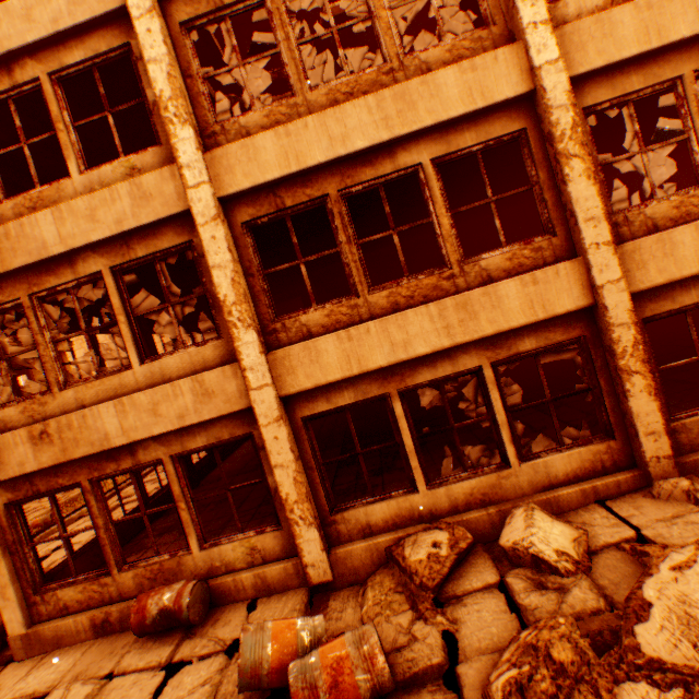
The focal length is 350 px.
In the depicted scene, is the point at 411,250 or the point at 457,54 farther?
the point at 411,250

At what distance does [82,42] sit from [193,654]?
28.6 feet

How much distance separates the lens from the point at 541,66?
15.1 ft

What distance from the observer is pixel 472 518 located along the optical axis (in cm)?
502

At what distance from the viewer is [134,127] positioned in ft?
24.8

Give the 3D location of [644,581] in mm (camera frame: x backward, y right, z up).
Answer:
(-2818, 2382, -1872)

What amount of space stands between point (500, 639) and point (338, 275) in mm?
10850

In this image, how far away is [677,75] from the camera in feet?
15.4

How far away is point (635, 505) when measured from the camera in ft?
14.9

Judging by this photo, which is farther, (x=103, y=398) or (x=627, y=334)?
(x=103, y=398)

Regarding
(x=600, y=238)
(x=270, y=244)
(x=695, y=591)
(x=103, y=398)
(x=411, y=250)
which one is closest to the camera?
(x=695, y=591)

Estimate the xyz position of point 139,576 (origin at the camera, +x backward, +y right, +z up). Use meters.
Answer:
(-5.50, -3.31, -3.57)

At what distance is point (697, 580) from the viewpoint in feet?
8.45

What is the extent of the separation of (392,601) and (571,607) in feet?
6.60

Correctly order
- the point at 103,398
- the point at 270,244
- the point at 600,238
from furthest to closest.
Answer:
the point at 270,244 → the point at 103,398 → the point at 600,238

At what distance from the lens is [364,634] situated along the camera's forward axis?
335 centimetres

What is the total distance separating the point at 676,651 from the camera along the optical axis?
2.36 m

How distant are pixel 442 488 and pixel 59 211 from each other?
7.00m

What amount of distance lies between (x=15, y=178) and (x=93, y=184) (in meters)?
4.37

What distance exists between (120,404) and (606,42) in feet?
27.7

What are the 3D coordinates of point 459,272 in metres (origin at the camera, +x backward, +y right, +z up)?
(-5.00, 1.57, 1.10)

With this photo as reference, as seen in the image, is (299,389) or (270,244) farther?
(270,244)

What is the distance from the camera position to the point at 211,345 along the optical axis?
17.3ft
